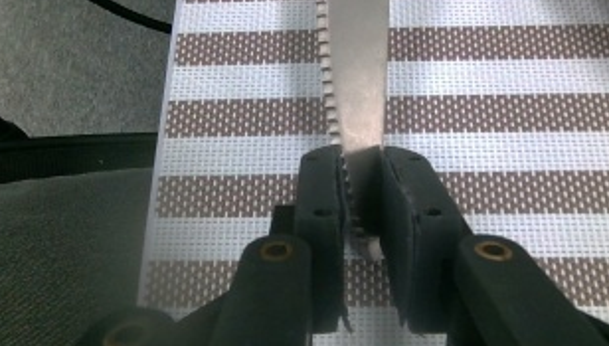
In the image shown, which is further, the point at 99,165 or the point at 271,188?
the point at 99,165

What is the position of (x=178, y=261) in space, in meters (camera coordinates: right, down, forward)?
(-0.032, 0.023, 0.113)

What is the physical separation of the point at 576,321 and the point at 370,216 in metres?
0.046

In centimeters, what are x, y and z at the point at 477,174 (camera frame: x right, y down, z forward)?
(4.6, 0.1, 11.3)

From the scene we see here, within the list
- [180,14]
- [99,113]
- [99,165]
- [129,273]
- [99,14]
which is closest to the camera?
[180,14]

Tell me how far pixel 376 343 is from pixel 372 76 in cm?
6.3

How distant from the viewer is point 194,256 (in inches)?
4.46

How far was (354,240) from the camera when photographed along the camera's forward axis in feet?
0.307

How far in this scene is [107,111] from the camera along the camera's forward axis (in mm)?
891

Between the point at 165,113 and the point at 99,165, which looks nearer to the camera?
the point at 165,113

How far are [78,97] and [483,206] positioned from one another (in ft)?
3.159

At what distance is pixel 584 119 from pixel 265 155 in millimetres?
89

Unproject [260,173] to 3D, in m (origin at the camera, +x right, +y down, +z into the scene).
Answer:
(-0.012, 0.000, 0.118)

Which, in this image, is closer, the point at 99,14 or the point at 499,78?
the point at 499,78

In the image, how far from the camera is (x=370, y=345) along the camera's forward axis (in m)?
0.104

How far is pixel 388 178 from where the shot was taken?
0.087 m

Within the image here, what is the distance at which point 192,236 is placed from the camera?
0.115 m

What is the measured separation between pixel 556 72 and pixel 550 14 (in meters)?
0.019

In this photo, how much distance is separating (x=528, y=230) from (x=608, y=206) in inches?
0.87

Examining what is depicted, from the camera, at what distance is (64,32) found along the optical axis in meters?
0.952

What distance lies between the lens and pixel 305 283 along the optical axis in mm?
62

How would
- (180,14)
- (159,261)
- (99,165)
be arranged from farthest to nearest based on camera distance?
1. (99,165)
2. (180,14)
3. (159,261)

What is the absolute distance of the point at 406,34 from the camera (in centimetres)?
12.6
